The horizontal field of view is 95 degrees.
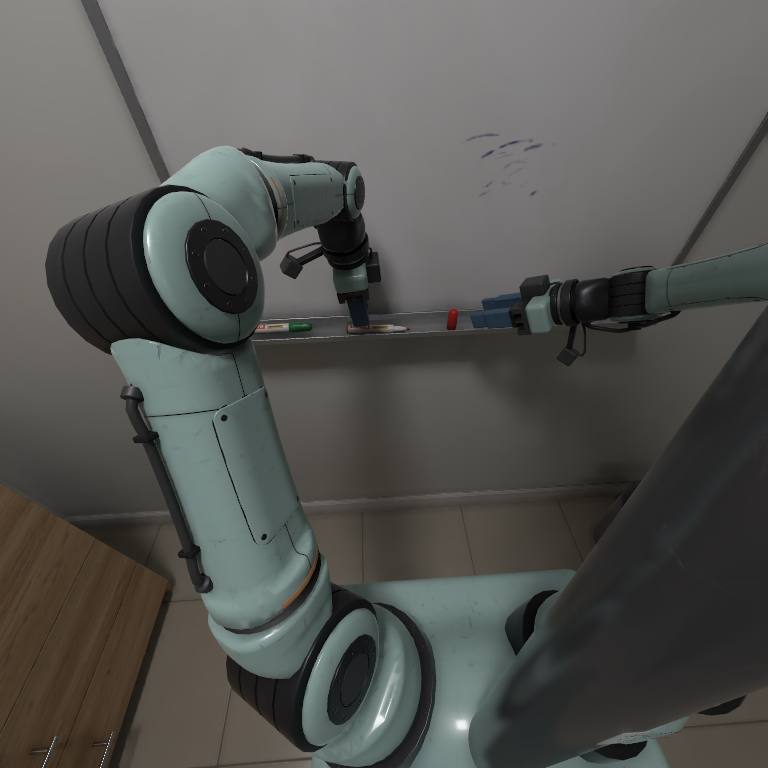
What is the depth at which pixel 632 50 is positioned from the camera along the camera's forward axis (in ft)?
1.457

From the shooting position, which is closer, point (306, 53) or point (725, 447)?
point (725, 447)

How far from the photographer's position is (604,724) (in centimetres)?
14.4

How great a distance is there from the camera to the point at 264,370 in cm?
83.0

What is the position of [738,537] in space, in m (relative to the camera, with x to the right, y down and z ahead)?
(0.075, 0.033, 0.074)

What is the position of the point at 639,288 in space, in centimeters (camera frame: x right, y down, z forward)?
(32.4, -12.1, 44.4)

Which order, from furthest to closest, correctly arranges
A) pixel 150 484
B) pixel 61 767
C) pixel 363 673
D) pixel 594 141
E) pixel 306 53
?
pixel 150 484 → pixel 61 767 → pixel 594 141 → pixel 306 53 → pixel 363 673

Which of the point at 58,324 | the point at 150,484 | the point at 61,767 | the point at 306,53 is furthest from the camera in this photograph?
the point at 150,484

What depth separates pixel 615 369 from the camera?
0.900 m

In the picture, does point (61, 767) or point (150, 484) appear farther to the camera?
point (150, 484)

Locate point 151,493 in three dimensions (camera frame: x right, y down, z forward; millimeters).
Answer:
(-821, 387, 1234)

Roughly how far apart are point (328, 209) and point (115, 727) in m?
1.387

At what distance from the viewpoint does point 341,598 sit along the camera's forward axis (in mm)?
303

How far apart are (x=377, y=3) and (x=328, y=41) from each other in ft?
0.221

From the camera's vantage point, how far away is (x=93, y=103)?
18.12 inches

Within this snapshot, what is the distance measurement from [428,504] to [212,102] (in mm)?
1336

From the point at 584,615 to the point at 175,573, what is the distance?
1541 mm

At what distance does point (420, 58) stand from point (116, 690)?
1527 millimetres

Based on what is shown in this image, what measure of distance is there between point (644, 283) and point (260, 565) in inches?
20.60

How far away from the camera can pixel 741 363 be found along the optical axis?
7.3 cm

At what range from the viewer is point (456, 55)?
0.438m

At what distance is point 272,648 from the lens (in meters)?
0.241

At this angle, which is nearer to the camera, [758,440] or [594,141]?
[758,440]
